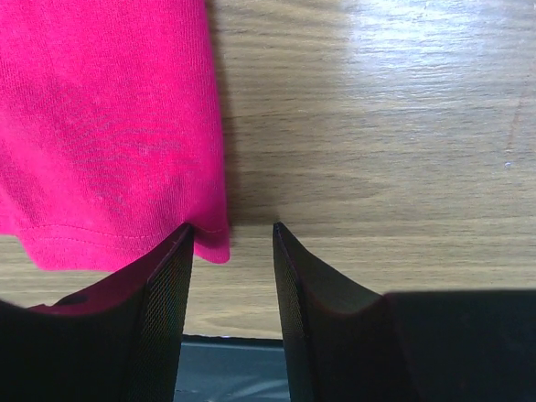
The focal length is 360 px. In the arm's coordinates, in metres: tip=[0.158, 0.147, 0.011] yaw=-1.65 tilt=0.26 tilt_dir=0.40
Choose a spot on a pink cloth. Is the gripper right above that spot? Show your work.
Pink cloth: pixel (88, 146)
Where the gripper would land: (231, 230)
Offset right in the image ≈ -0.051 m
Offset up in the image ≈ 0.039 m
Image right, in the arm's axes = (cos(yaw), sin(yaw)) = (cos(-1.65), sin(-1.65)) = (-0.079, -0.997)
Image up, in the arm's axes = (-sin(yaw), cos(yaw)) = (0.997, -0.079)
Move = offset right * image right + offset up * image up = -0.051 * (-0.079, -0.997) + 0.039 * (0.997, -0.079) = (0.043, 0.048) m
Goal = tip + move = (0.158, 0.147) + (0.043, 0.048) = (0.201, 0.195) m
Length of the move = sqrt(0.043^2 + 0.048^2) = 0.064 m
Lined up (within 0.02 m)? 0.064 >= 0.02, so no
